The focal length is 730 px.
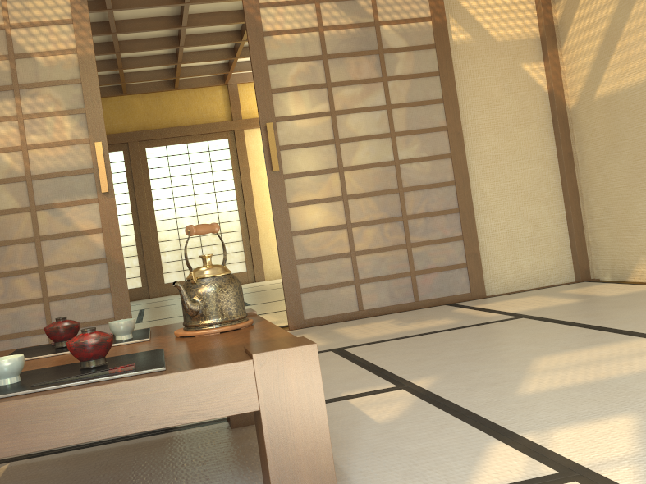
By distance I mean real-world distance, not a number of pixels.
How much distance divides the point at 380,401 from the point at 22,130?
291cm

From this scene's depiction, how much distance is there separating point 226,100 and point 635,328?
8.27 m

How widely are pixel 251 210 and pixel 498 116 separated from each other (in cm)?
594

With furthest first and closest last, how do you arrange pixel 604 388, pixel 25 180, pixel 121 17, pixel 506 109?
pixel 121 17 > pixel 506 109 > pixel 25 180 > pixel 604 388

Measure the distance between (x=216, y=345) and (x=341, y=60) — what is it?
130 inches

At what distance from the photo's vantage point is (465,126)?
4.92 meters

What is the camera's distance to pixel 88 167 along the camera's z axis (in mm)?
4271

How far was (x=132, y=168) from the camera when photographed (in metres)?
10.1

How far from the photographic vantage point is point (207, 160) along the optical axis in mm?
10411

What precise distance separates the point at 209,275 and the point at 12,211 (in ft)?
8.85

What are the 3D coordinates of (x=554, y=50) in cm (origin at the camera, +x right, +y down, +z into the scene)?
(157, -130, 501)

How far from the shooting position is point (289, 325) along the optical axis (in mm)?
4517

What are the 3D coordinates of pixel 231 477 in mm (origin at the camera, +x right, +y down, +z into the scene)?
(-226, 579, 1783)

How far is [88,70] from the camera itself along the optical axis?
4.27 metres

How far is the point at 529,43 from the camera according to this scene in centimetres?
504

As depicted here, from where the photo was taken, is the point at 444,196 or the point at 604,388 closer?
the point at 604,388

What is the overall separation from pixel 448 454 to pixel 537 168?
3.63 metres

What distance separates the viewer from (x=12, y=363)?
1.46 meters

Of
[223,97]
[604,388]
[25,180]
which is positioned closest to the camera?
[604,388]

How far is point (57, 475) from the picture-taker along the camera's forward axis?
199cm

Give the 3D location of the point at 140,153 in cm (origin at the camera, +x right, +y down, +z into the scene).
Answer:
(-258, -125, 1017)

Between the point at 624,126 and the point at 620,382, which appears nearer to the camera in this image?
the point at 620,382

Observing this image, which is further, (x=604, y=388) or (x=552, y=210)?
(x=552, y=210)
